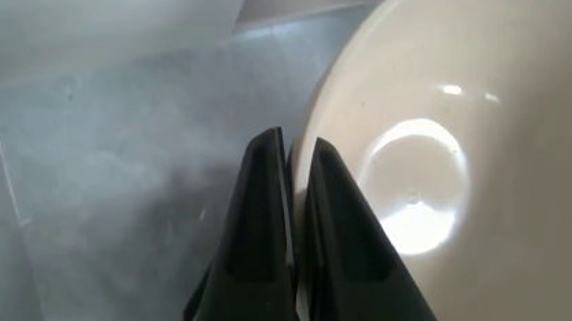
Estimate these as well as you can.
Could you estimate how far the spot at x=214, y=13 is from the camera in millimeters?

Approximately 670 mm.

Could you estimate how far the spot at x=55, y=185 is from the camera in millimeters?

Approximately 764 mm.

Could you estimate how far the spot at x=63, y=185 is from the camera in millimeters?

Approximately 769 mm.

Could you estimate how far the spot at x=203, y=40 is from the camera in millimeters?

Approximately 765 mm.

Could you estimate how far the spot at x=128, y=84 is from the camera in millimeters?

Approximately 826 mm.

